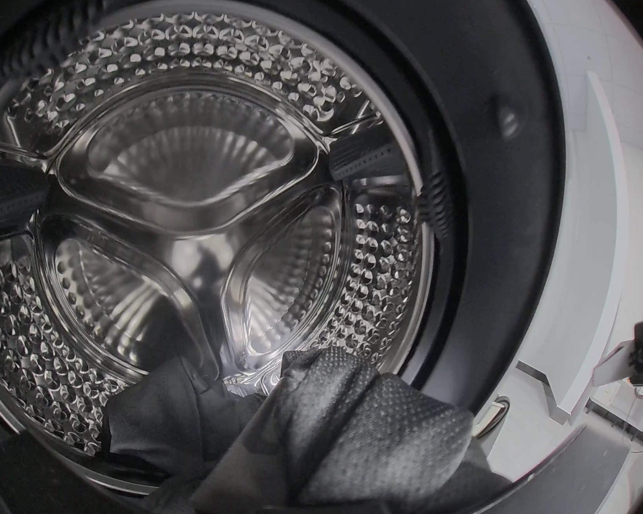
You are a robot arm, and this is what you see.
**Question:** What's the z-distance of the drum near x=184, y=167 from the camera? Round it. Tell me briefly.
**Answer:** The drum near x=184, y=167 sits 22 centimetres from the camera.

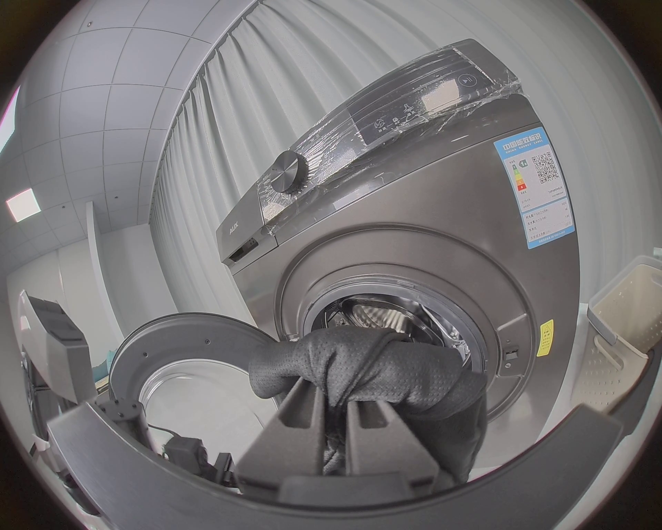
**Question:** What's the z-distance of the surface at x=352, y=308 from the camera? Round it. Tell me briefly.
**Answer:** The surface at x=352, y=308 sits 63 centimetres from the camera.

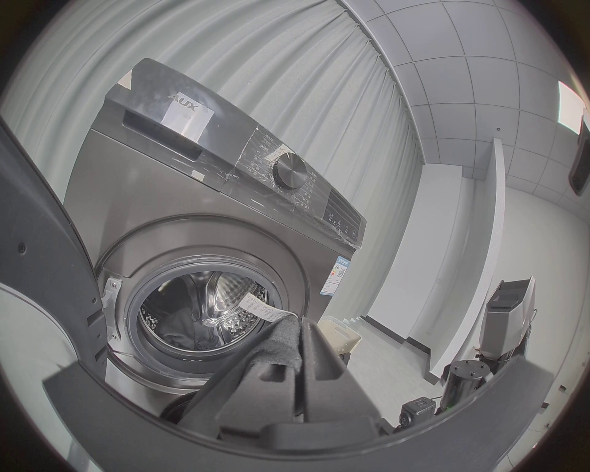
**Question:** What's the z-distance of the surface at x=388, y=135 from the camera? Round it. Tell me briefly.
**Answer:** The surface at x=388, y=135 sits 135 centimetres from the camera.

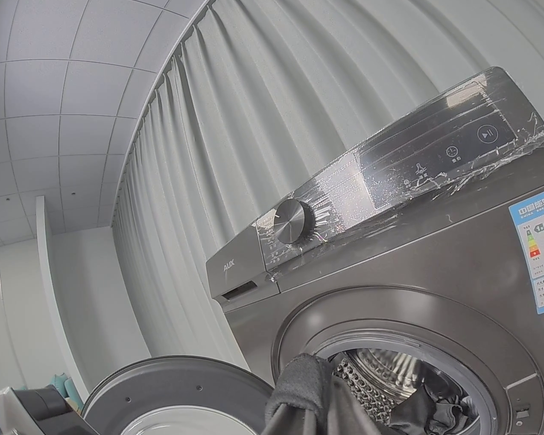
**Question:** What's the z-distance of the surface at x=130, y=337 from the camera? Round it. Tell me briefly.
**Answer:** The surface at x=130, y=337 sits 301 centimetres from the camera.

